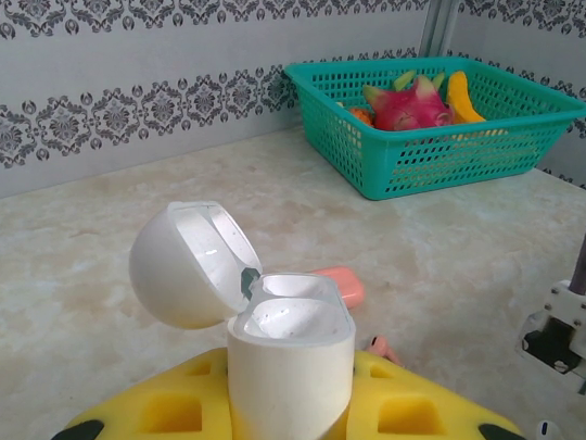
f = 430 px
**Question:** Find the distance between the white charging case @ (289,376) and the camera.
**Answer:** 6.2cm

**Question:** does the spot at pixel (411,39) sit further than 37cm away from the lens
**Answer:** yes

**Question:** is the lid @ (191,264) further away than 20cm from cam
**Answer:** no

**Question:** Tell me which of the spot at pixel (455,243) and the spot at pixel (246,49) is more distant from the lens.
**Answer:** the spot at pixel (246,49)

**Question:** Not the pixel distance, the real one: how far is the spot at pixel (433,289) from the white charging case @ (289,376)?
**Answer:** 37.1cm

